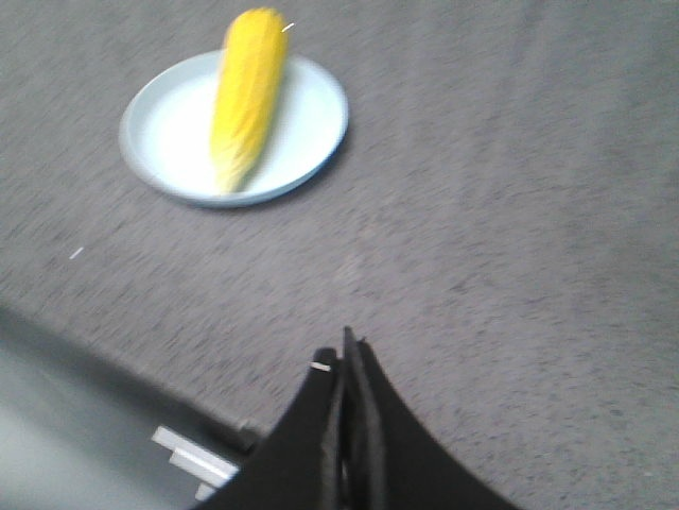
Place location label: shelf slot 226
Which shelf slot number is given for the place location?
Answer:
The place location is shelf slot 226.
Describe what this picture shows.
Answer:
A yellow ear of corn lies on a pale round plate on a speckled grey-brown counter, with a dark gripper at the bottom of the view.
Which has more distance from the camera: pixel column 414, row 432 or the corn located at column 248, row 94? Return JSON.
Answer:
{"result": "corn located at column 248, row 94"}
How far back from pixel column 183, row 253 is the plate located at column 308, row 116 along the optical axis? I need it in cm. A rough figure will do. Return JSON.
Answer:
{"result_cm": 9}
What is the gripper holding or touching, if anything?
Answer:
Nothing that can be seen.
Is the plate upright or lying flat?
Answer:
The plate is lying flat on the surface.
